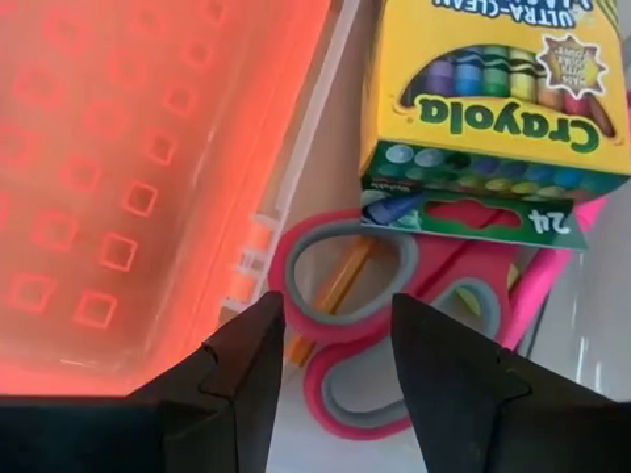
Q1. The pink pen at pixel (529,293) or the Crayola crayon pack at pixel (500,107), farther from camera?
a. the Crayola crayon pack b. the pink pen
A1. b

Q2. Tell me how far it is between the pink pen at pixel (529,293) and pixel (433,356).
a. 36 centimetres b. 17 centimetres c. 8 centimetres
A2. c

Q3. Pixel (354,44): more than 9 centimetres from the lens or not?
a. Yes b. No
A3. a

Q4. Find the distance between the pencil at pixel (334,284) and the camera.
a. 49 centimetres b. 26 centimetres c. 93 centimetres d. 14 centimetres
A4. d

